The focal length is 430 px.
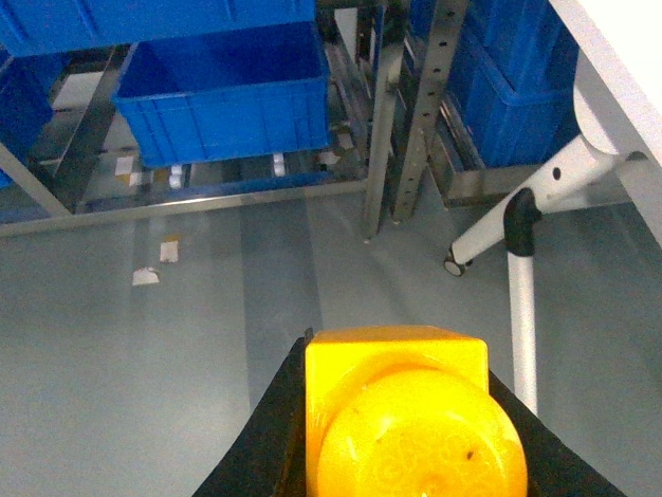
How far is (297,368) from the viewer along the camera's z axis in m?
0.07

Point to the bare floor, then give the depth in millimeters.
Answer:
(201, 302), 957 millimeters

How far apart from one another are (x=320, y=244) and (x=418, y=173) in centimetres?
27.9

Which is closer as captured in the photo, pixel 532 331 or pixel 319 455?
pixel 319 455

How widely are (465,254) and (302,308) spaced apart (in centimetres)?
41.8

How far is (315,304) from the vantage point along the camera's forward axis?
100.8cm

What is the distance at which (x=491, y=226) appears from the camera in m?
0.85

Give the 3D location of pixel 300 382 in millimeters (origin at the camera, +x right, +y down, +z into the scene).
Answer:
(-5, 21, 68)

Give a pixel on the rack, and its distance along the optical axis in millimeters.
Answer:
[387, 112], 846 millimeters

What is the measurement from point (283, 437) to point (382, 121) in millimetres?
838

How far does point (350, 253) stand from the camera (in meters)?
1.00

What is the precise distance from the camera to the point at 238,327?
98.7cm

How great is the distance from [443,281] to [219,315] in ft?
1.73

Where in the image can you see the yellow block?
[407,419]

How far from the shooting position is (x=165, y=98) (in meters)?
0.86

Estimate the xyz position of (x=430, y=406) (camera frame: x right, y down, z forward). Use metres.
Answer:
(0.015, 0.023, 0.062)

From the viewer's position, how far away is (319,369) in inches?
3.17

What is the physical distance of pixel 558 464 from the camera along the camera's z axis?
0.194 ft

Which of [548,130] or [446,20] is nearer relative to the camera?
[446,20]
